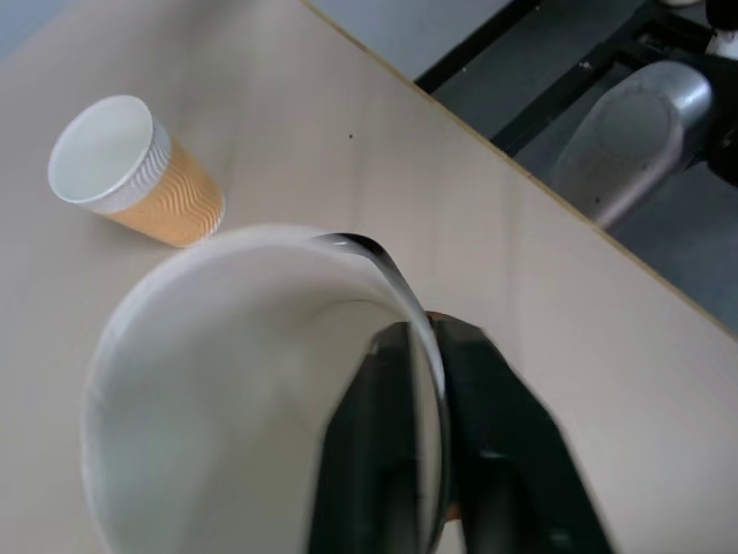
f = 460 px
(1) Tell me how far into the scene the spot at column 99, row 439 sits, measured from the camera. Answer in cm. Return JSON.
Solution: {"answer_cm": 8.8}
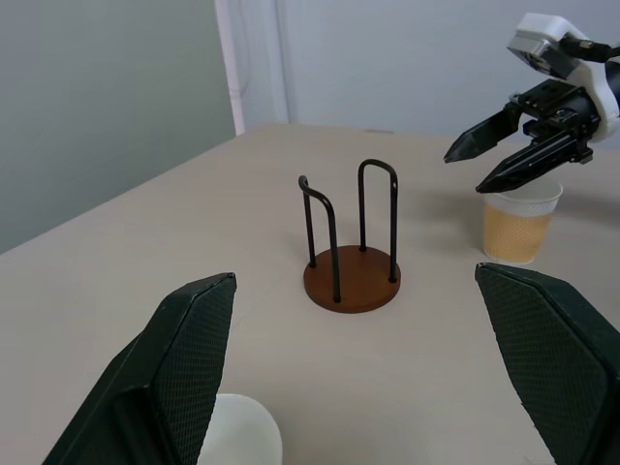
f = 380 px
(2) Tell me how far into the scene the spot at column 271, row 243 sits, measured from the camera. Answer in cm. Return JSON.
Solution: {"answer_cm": 46.3}
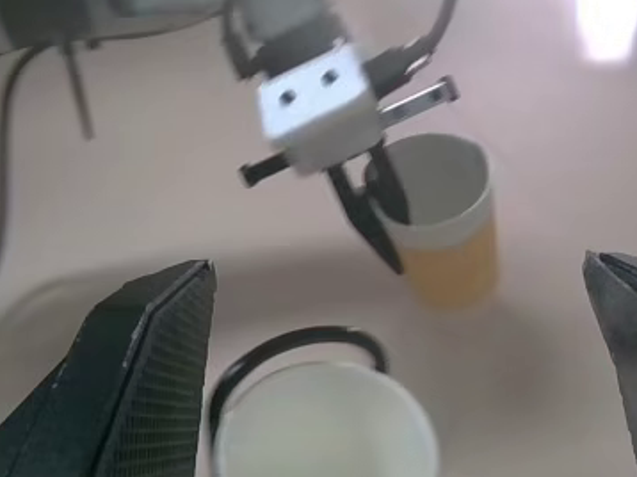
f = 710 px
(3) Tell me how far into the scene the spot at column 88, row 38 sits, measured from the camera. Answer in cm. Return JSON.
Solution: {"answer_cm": 34.2}
